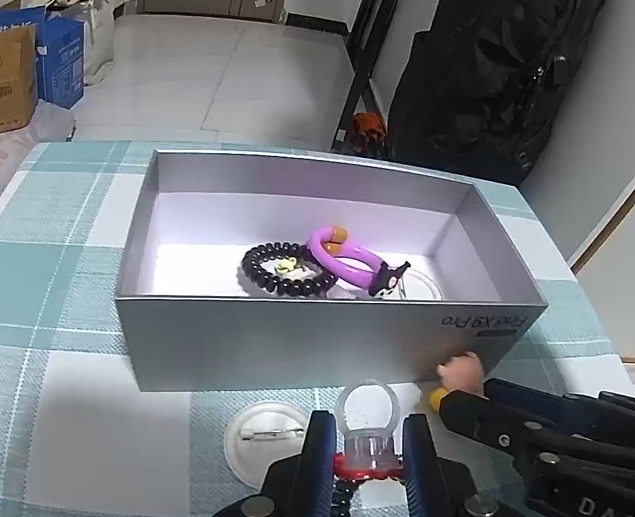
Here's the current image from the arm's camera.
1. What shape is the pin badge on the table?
The pin badge is round.
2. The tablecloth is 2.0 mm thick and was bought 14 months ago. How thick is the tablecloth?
2.0 mm
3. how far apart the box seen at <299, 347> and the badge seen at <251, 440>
About 2 inches.
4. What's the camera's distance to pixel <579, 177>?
I'd estimate 18 inches.
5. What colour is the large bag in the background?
The large bag is black.
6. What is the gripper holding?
A clear plastic piece with a ring and a red base
